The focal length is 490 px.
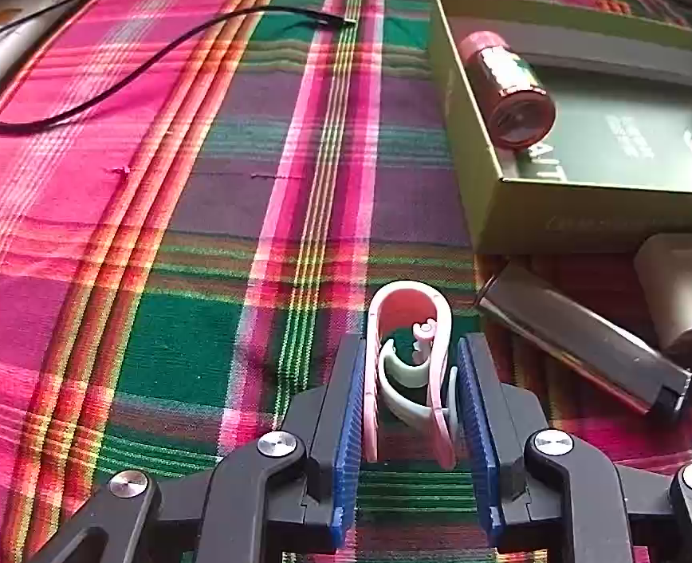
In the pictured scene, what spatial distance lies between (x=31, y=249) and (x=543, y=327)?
190 mm

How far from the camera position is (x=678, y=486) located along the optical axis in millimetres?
62

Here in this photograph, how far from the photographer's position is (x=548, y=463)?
7.4 cm

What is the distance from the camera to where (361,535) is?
0.119 m

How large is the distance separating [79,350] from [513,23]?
10.04 inches

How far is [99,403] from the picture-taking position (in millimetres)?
137

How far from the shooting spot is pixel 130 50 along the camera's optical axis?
24.8 cm

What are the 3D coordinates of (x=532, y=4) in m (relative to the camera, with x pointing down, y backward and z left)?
(-0.147, -0.219, -0.097)

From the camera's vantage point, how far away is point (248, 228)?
17.6cm

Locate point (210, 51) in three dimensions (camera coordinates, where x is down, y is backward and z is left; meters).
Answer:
(-0.124, -0.244, 0.079)

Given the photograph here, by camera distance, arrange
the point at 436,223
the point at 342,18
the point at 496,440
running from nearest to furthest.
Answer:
the point at 496,440 → the point at 436,223 → the point at 342,18

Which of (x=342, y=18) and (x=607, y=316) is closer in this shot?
(x=607, y=316)

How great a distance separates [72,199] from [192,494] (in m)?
0.155

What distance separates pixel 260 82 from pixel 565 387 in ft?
0.630

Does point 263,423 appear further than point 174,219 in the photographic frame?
No

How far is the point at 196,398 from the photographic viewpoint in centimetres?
14.0

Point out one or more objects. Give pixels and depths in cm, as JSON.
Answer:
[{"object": "pink-and-white plastic clip", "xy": [413, 367], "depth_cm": 12.2}]

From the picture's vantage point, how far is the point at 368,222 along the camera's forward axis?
0.580 feet
